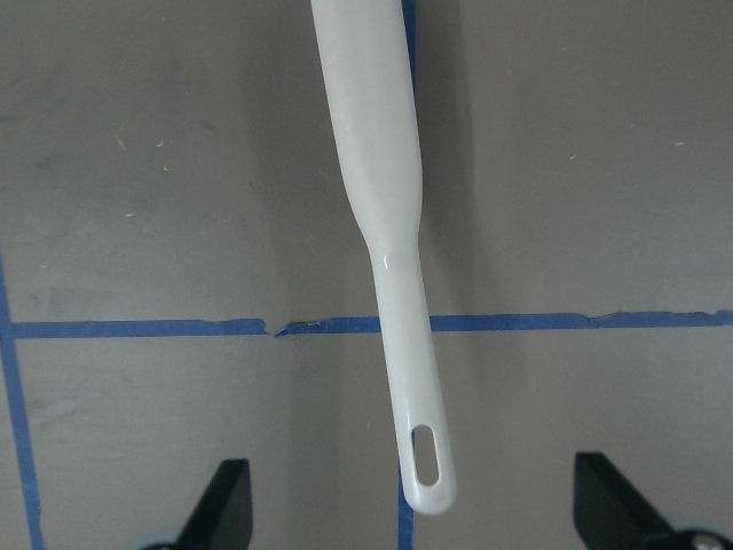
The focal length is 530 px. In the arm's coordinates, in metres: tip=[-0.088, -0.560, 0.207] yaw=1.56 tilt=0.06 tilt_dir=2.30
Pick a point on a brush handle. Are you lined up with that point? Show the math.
Brush handle: pixel (360, 33)
Where the gripper would land: (376, 340)
Offset right in the picture: about -0.008 m
Offset up in the picture: about 0.182 m
Picture right, in the arm's axes = (cos(yaw), sin(yaw)) = (cos(1.56), sin(1.56)) = (0.011, 1.000)
Picture up, in the arm's axes = (-sin(yaw), cos(yaw)) = (-1.000, 0.011)
Move = offset right * picture right + offset up * picture up = -0.008 * (0.011, 1.000) + 0.182 * (-1.000, 0.011) = (-0.182, -0.006) m
Target = tip + move = (-0.088, -0.560) + (-0.182, -0.006) = (-0.270, -0.566) m
Length of the move = sqrt((-0.182)^2 + (-0.006)^2) = 0.182 m
Lined up (within 0.02 m)? 0.182 >= 0.02, so no
